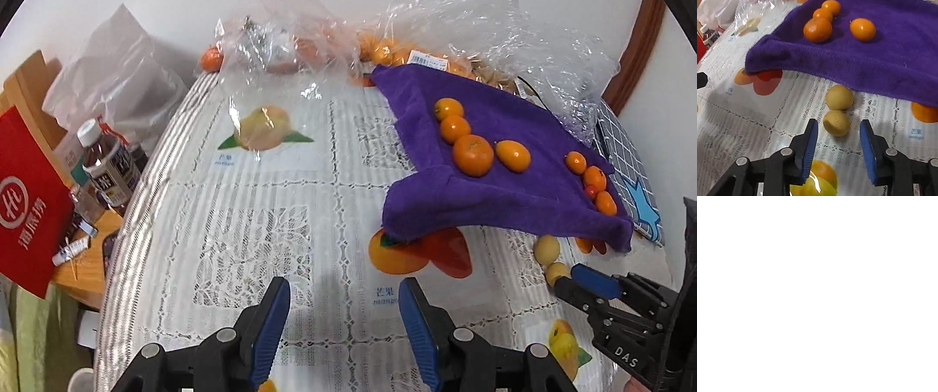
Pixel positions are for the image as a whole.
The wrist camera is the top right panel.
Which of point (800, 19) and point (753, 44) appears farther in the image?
point (753, 44)

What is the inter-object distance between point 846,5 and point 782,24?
13.9cm

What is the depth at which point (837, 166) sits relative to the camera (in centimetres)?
12.8

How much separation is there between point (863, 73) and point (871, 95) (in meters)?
0.030

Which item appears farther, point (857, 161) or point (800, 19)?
point (800, 19)

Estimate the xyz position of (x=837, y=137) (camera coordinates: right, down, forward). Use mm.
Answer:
(19, 39, 141)

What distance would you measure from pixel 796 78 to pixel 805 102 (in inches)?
1.47

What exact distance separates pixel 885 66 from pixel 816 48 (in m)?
0.075

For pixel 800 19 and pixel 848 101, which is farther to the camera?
pixel 800 19

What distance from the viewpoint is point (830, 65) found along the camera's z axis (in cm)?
15.8

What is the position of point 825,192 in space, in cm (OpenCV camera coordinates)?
(0.4, 8.5, 11.5)

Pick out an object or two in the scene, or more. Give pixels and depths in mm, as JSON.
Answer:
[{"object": "purple towel", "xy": [884, 55], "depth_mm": 174}]

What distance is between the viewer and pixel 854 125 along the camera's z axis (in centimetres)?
14.5

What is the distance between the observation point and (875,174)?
0.218ft

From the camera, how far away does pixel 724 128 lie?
17.1cm

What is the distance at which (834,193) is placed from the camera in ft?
0.374

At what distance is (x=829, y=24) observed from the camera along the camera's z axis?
0.637 feet

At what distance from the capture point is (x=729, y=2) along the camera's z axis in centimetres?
39.6
